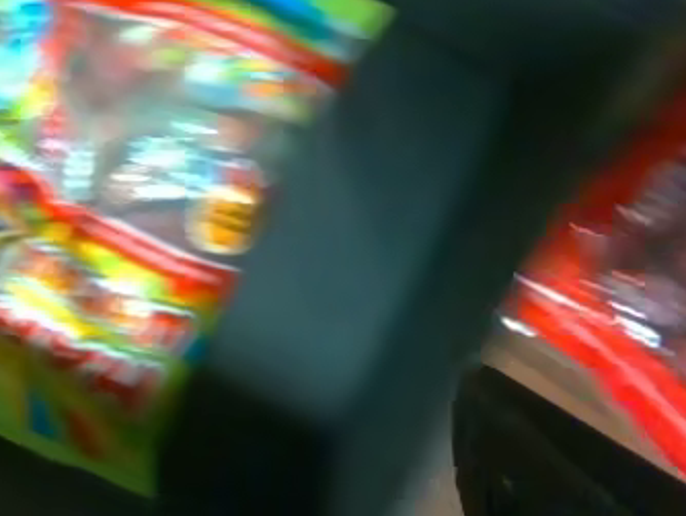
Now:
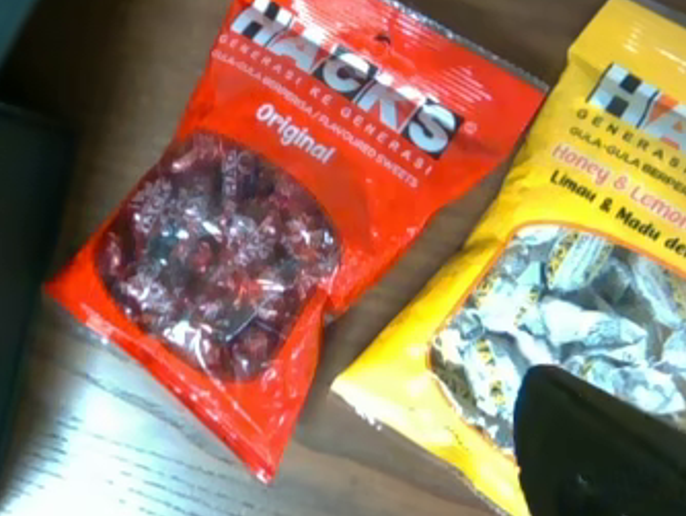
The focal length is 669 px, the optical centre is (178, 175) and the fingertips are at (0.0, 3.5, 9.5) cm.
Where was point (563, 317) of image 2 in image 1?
out of view
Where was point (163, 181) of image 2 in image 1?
[675, 166]
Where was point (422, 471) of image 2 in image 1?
out of view
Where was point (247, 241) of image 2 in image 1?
out of view
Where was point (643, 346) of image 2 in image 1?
out of view
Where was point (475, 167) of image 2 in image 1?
out of view
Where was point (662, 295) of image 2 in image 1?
out of view
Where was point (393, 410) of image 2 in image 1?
out of view
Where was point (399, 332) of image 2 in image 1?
out of view
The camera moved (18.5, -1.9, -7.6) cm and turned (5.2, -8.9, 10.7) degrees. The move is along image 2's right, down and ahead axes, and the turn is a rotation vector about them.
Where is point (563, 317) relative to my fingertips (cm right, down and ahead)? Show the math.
Same point in image 1: out of view, so can't triangulate
Estimated depth ≈ 21.4 cm
Right of the camera = (x − centre x) × depth / focal length = (563 − 178) × 21.4 / 669 = 12.3 cm
Down from the camera = (y − centre y) × depth / focal length = (317 − 175) × 21.4 / 669 = 4.5 cm
Offset = (right, down, depth) − fingertips = (12.3, 4.5, 21.4) − (0.0, 3.5, 9.5) = (12.3, 1.0, 11.9) cm
Between the fingers? no
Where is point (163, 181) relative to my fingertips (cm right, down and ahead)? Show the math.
Same point in image 1: (675, 166)
Lens distortion: small
Corrected for the turn = (675, 166) rotated by (-5.2, 8.9, -10.7) degrees = (850, 114)
Shift in x = 850 − 163 = 687 px
Pixels from centre = 850 − 178 = 672 px
Depth = (focal length × move right − pixels from centre × move ahead) / shift = (669 × 18.5 − 672 × (-7.6)) / 687 = (12376.5 − (-5107.2)) / 687 = 17483.7 / 687 = 25.4 cm
Right of the camera = (x − centre x) × depth / focal length = (163 − 178) × 25.4 / 669 = -0.6 cm
Down from the camera = (y − centre y) × depth / focal length = (181 − 175) × 25.4 / 669 = 0.2 cm
Offset = (right, down, depth) − fingertips = (-0.6, 0.2, 25.4) − (0.0, 3.5, 9.5) = (-0.6, -3.3, 15.9) cm
Between the fingers? no
